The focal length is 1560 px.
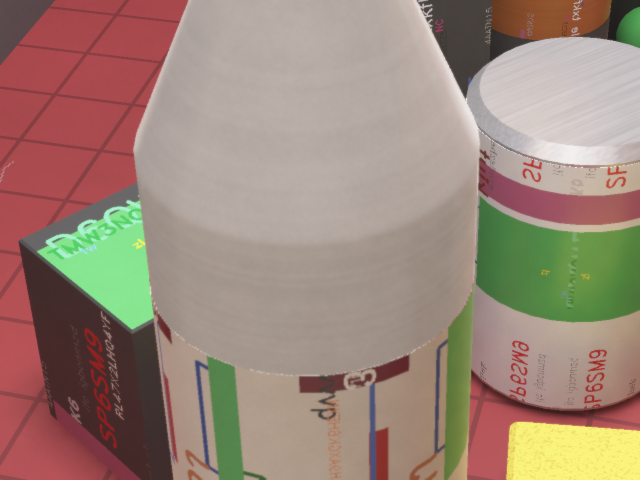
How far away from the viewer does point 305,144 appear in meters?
0.307

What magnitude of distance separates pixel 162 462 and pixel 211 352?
0.165 m

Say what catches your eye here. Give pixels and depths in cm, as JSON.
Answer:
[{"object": "can", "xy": [558, 223], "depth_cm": 48.5}]

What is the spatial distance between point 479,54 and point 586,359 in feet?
0.505

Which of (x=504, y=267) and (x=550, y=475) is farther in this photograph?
(x=504, y=267)

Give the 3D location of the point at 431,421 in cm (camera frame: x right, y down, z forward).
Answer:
(2.6, 4.2, 35.7)

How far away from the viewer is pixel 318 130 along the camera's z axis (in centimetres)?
30.7

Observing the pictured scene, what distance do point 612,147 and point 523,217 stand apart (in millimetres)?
37

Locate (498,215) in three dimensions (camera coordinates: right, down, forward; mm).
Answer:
(57, -8, 497)

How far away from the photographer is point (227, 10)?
306 mm

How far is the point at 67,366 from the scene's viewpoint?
1.674ft

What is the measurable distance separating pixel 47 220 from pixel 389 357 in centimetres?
32.6

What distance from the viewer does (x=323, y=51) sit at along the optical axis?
0.303 meters

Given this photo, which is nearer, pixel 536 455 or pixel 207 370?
pixel 207 370

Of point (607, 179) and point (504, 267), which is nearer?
point (607, 179)

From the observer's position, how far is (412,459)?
360mm

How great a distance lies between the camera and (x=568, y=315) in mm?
506

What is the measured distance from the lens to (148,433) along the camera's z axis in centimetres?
48.4
